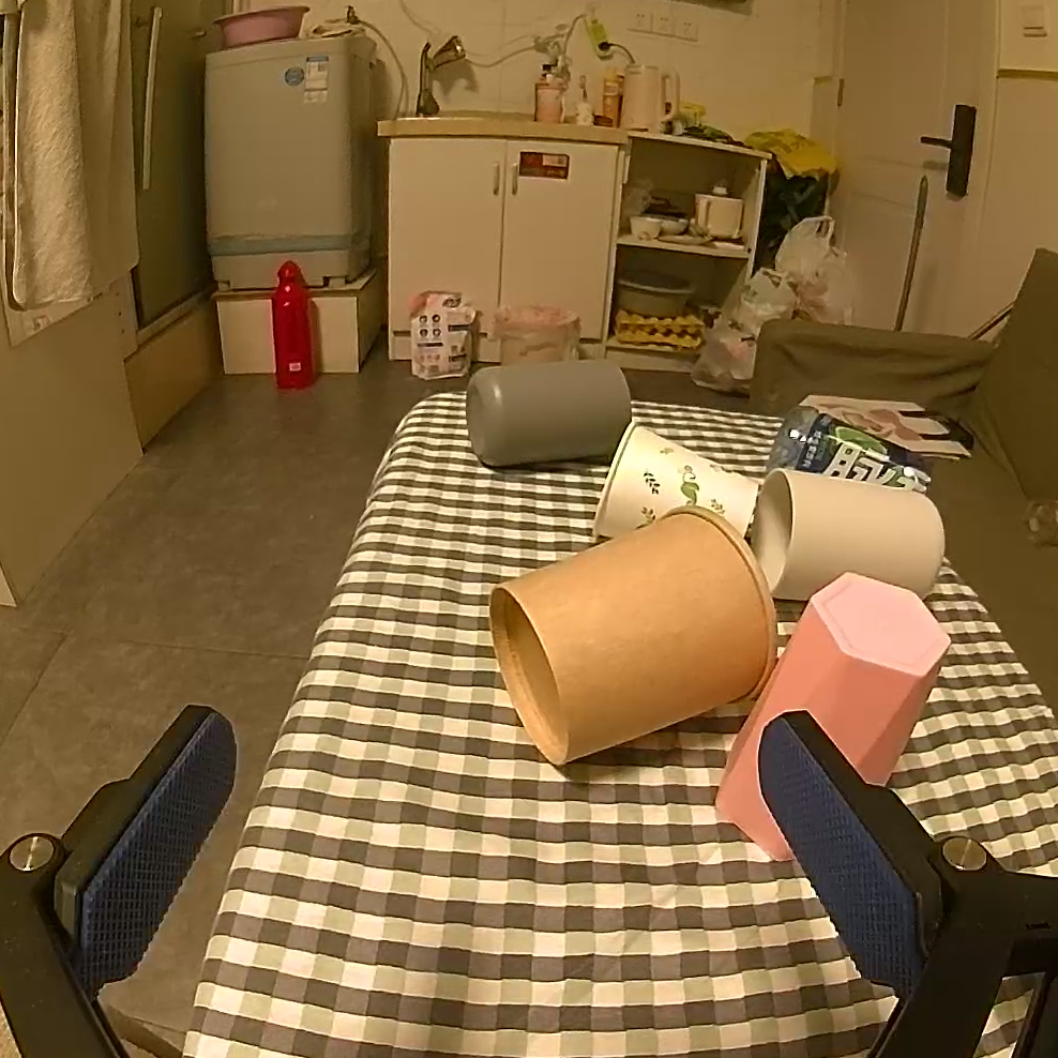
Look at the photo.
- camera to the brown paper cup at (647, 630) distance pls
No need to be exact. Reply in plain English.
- I'd say 0.22 meters.
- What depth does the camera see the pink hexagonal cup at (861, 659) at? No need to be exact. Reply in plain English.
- Approximately 0.17 meters.
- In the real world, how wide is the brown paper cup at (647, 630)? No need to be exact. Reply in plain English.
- Best guess: 0.07 meters.
